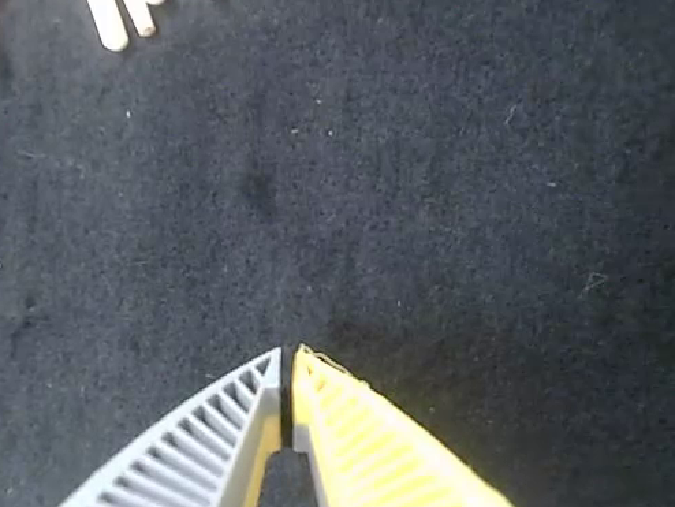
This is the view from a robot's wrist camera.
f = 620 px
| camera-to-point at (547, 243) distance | 6 inches |
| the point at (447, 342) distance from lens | 6 inches |
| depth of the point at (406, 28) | 6 inches |
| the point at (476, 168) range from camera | 6 inches |
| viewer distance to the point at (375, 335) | 6 inches |
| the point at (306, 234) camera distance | 6 inches |
